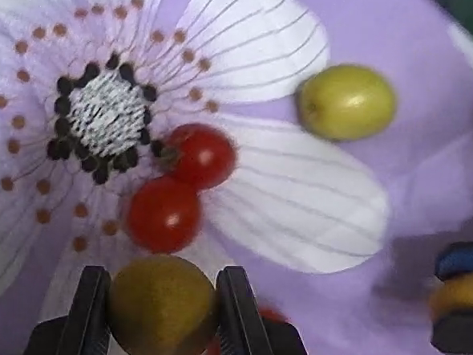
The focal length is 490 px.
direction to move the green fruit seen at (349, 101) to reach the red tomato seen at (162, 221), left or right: left
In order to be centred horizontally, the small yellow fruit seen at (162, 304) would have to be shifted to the right.
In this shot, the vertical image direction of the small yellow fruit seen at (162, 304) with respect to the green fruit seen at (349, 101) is down.
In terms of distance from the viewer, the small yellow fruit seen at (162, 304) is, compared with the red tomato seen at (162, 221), closer.
